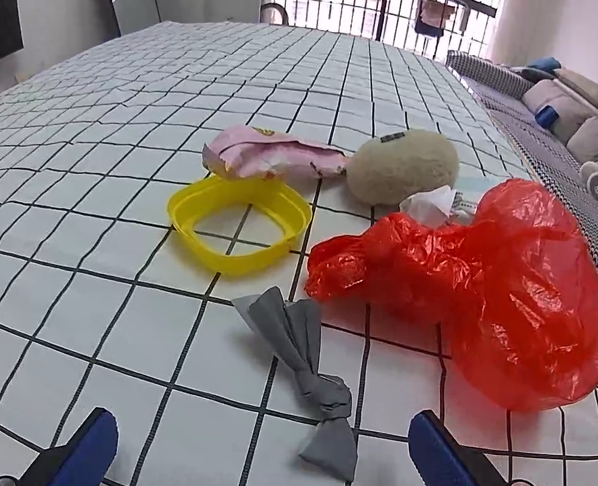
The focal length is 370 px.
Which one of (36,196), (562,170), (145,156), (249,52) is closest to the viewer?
(36,196)

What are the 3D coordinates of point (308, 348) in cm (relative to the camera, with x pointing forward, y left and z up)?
(14.2, -0.4, -4.2)

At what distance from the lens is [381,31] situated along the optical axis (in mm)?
3310

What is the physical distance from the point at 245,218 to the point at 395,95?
36.2 centimetres

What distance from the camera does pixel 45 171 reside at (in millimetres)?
245

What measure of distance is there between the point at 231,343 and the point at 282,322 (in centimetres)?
2.8

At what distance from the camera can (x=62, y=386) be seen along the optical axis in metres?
0.122

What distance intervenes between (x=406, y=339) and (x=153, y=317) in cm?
12.1

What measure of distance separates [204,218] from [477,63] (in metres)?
2.835

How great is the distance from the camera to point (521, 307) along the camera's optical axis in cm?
11.6

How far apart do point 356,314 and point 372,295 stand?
0.025 meters

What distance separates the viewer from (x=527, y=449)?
12.7cm

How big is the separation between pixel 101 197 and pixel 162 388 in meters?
0.152

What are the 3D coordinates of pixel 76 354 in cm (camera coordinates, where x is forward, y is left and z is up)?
(13.5, 9.9, -4.6)

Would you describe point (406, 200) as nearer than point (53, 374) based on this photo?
No

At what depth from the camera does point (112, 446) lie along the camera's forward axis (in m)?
0.093

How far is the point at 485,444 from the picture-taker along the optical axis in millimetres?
128

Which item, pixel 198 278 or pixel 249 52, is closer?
pixel 198 278

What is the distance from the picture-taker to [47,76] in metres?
0.499

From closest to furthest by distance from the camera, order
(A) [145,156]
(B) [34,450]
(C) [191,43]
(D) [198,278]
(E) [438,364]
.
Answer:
1. (B) [34,450]
2. (E) [438,364]
3. (D) [198,278]
4. (A) [145,156]
5. (C) [191,43]

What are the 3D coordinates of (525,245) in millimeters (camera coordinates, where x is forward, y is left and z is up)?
(127, -91, 3)

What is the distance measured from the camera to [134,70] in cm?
47.2

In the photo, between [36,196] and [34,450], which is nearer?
[34,450]
